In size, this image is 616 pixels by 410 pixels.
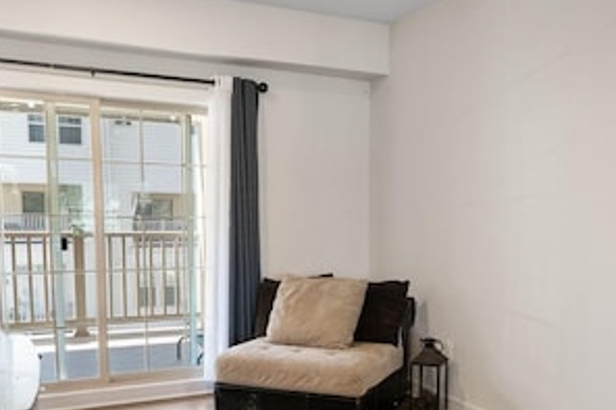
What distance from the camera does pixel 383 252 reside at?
4.63 m

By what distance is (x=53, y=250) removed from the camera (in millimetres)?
4170

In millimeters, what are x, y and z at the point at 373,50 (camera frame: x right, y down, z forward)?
(528, -1206, 4462)

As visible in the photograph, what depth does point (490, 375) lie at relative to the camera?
3.47 m

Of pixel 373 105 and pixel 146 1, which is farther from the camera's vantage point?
pixel 373 105

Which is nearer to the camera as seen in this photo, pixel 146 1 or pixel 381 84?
pixel 146 1

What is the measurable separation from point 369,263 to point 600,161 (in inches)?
95.4

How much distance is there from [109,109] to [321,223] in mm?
1729

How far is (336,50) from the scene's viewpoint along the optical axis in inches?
171

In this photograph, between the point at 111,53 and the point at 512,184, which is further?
the point at 111,53

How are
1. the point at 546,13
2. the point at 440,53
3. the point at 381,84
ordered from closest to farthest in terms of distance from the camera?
the point at 546,13, the point at 440,53, the point at 381,84

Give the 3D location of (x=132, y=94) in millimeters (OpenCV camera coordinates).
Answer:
(-1165, -763, 4151)

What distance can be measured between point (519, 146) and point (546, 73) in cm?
44

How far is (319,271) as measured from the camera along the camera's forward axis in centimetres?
466

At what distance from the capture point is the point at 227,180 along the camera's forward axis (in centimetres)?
425

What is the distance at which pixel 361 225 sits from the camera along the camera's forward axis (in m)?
4.78

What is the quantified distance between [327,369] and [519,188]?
59.8 inches

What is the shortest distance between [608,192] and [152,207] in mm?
3077

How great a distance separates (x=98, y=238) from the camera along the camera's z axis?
4.23 meters

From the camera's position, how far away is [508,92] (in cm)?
325

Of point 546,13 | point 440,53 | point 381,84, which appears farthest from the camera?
point 381,84

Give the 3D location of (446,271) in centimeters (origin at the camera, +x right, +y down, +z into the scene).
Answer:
(95, 45, 388)

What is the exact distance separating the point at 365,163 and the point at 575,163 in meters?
2.14
